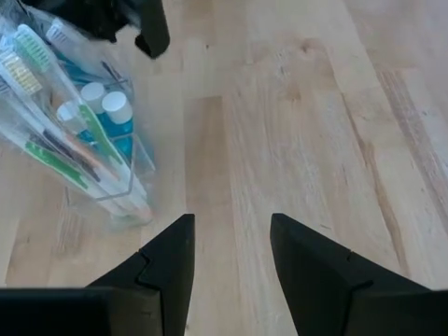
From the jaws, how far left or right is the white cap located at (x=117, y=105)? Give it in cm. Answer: 8.5 left
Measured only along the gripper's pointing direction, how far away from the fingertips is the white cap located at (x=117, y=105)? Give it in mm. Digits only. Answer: 169
